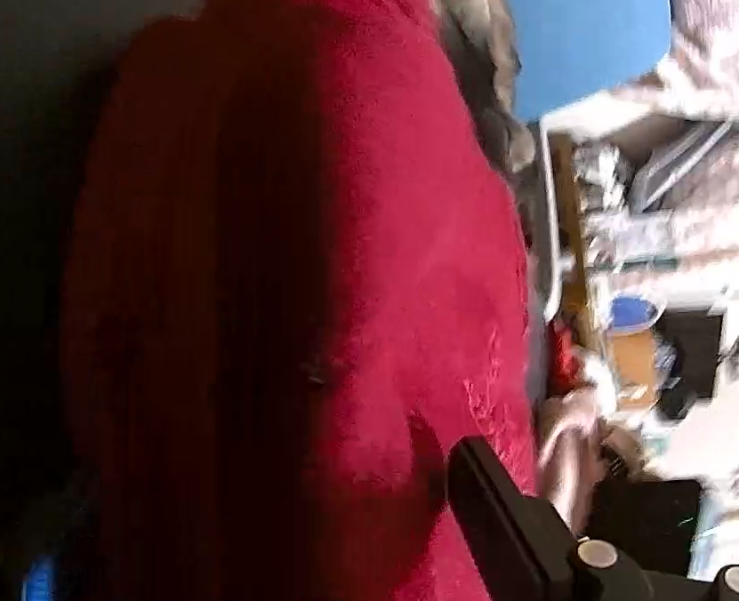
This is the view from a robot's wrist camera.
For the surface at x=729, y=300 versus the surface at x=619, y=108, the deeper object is the surface at x=729, y=300.
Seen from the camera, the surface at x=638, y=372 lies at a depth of 2.32 metres.
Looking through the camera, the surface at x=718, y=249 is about 1.62 metres away.
